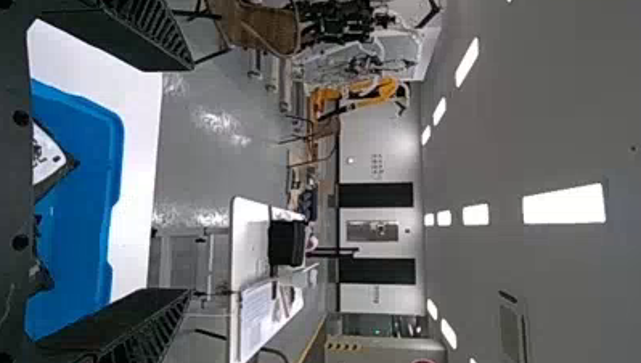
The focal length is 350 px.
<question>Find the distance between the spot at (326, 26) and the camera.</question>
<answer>2.99 m</answer>
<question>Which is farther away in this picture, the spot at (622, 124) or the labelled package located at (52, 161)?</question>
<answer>the spot at (622, 124)</answer>
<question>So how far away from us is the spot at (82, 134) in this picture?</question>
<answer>0.45 m</answer>
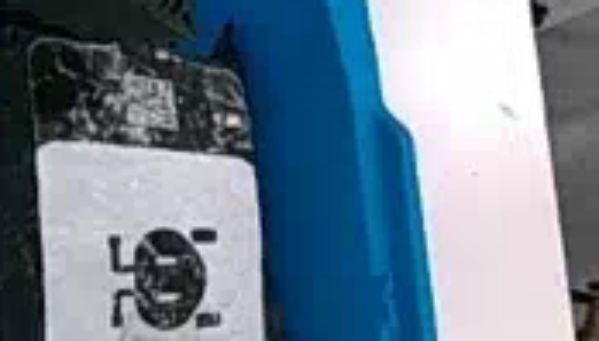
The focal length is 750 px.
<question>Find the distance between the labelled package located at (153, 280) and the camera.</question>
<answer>0.19 m</answer>
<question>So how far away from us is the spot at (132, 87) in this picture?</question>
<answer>0.20 m</answer>
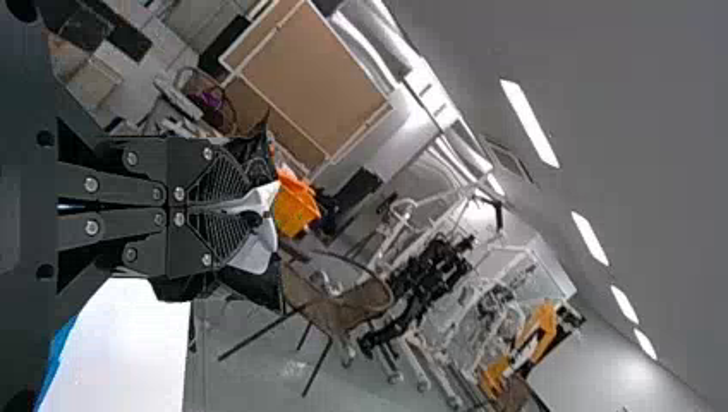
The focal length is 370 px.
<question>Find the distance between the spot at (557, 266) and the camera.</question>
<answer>6.88 m</answer>
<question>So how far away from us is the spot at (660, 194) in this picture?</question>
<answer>3.08 m</answer>
